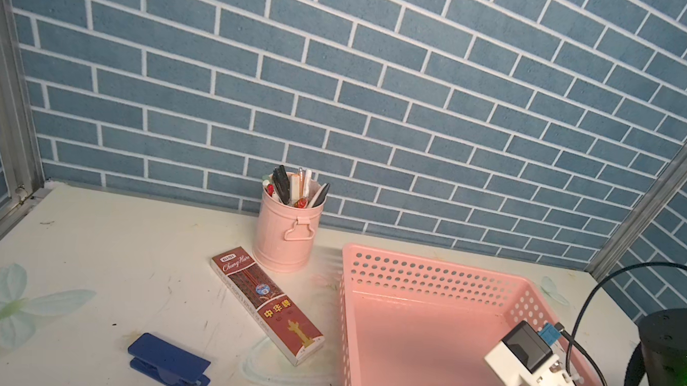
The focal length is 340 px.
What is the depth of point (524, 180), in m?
0.720
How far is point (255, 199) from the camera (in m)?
0.639
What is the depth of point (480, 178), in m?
0.696
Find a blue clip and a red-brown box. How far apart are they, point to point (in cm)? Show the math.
Blue clip: at (162, 362), depth ≈ 34.3 cm
Red-brown box: at (298, 338), depth ≈ 42.8 cm
Difference across the image ≈ 11.8 cm
Depth difference = 42.8 - 34.3 = 8.5 cm
Distance = sqrt(difference across the image^2 + depth difference^2) = sqrt(11.8^2 + 8.5^2) = 14.5 cm
